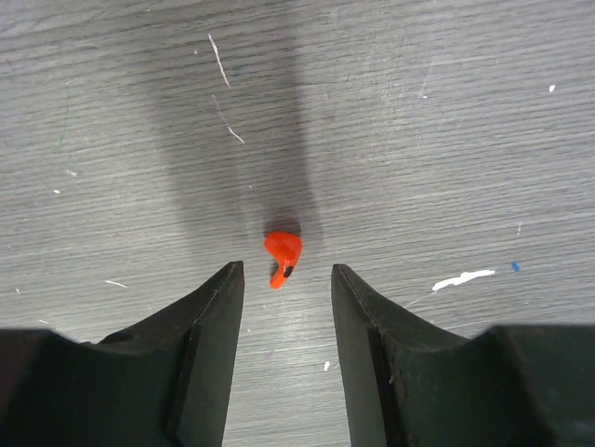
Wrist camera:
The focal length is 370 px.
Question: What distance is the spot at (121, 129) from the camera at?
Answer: 13.5 cm from the camera.

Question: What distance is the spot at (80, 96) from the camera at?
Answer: 12.8 cm from the camera.

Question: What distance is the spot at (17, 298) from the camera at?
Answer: 17.5 cm from the camera.

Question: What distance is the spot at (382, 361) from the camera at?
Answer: 6.7 cm from the camera.

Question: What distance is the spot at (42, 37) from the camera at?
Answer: 11.7 cm from the camera.

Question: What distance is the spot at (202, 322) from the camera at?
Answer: 8.6 cm from the camera.

